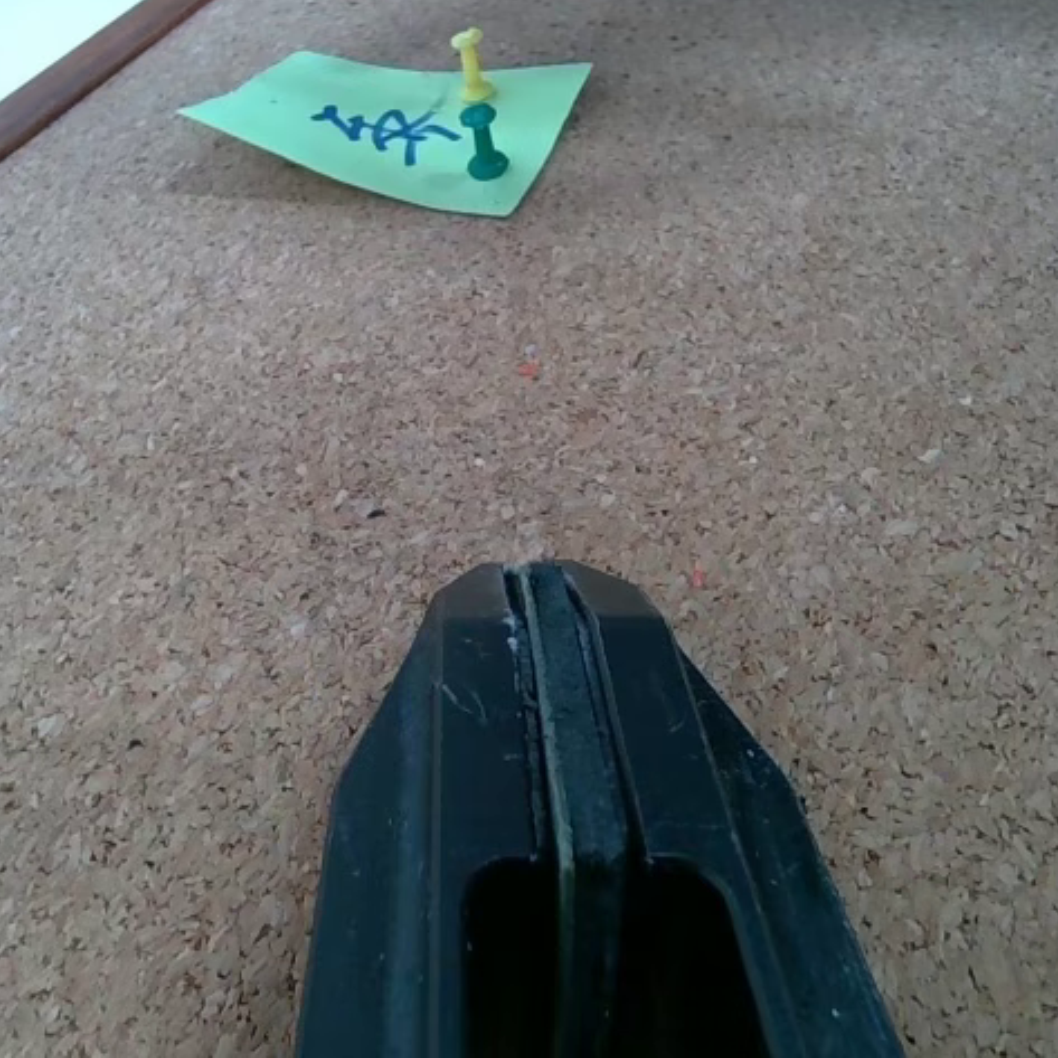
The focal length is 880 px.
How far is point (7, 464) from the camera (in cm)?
13.8
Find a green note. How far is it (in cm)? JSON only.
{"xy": [374, 128], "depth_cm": 18.7}
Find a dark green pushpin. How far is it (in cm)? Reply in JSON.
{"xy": [488, 162], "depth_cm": 17.2}
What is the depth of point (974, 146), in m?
0.158
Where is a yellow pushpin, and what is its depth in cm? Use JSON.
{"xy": [479, 90], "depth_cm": 18.8}
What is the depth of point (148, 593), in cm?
11.9
